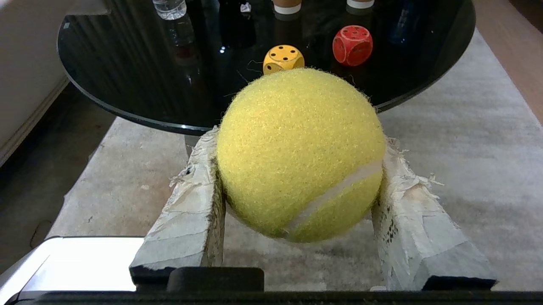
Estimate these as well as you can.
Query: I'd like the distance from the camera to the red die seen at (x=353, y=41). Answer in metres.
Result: Approx. 0.432 metres.
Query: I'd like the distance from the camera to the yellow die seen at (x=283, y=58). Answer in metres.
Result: Approx. 0.408 metres.
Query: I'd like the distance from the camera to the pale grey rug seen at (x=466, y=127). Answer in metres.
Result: Approx. 0.922 metres.
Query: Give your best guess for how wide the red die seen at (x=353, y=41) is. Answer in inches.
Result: Approx. 2.5 inches.
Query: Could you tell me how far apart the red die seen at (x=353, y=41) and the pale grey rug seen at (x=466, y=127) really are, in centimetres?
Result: Approx. 73.4 centimetres.
